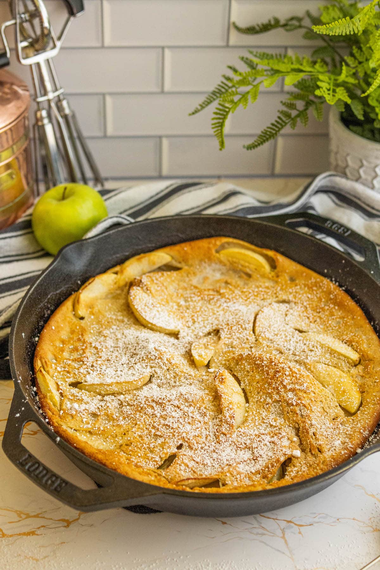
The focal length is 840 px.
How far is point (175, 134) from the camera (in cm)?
99.1
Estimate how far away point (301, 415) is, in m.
0.684
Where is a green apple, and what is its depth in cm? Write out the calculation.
Position in the image: (66, 215)
Edges: (35, 236), (98, 193)
Size in the image = sqrt((98 - 35)**2 + (236 - 193)**2) = 76 px
Physical size ~ 7.8 cm
Depth = focal length * physical size / size in the image = 840 * 7.8 / 76 = 86.2 cm
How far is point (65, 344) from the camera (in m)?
0.742
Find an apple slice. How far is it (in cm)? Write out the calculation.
Position in the image: (114, 386)
Edges: (77, 387), (148, 381)
Size in the image = sqrt((148 - 77)**2 + (387 - 381)**2) = 71 px
Physical size ~ 6.0 cm
Depth = focal length * physical size / size in the image = 840 * 6.0 / 71 = 71.0 cm
